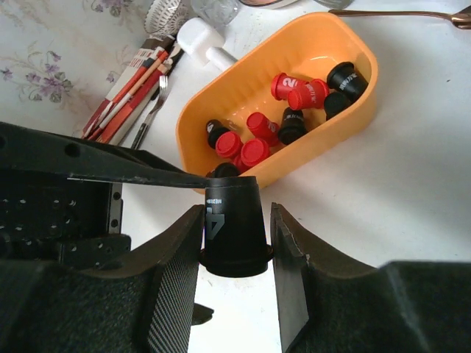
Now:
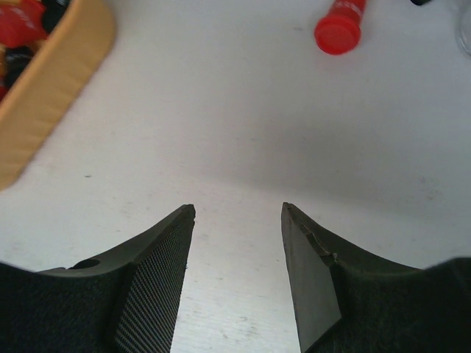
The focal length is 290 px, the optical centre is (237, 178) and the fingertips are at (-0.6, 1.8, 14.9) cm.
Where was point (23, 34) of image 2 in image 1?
[305, 103]
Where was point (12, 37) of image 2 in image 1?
[299, 103]
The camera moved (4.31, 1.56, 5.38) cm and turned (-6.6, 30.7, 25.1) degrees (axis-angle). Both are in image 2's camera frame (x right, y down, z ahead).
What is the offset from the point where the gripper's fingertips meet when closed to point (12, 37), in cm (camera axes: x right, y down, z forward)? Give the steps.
Match in image 1: (299, 103)
Lens distortion: small
Without the rotation = (299, 103) rotated by (6.6, -30.7, -25.1) degrees = (92, 75)
Parallax in x = 92 - 12 = 80 px
Pixels from centre = 92 - 237 = -145 px
Depth = (focal length * move right - pixels from centre * move ahead) / parallax = (290 * 4.31 - (-145) * 5.38) / 80 = (1249.9 - (-780.1)) / 80 = 2030 / 80 = 25.4 cm
Right of the camera ~ -19.9 cm
Down from the camera ~ -12.5 cm
Offset = (right, down, depth) - fingertips = (-19.9, -12.5, 25.4) - (-0.6, 1.8, 14.9) = (-19.3, -14.3, 10.5) cm
Between the fingers? no
